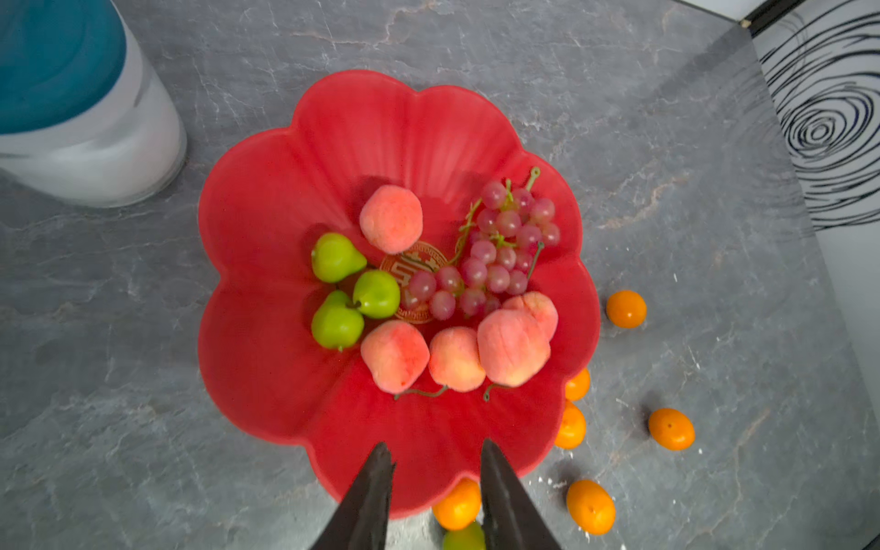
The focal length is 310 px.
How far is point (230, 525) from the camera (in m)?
0.174
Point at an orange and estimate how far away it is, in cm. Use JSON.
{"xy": [591, 508], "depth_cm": 22.2}
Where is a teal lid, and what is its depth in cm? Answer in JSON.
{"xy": [74, 81], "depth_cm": 12.3}
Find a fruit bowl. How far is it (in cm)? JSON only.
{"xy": [291, 184], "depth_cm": 19.0}
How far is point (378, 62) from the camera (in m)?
0.264
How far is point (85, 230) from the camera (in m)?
0.177
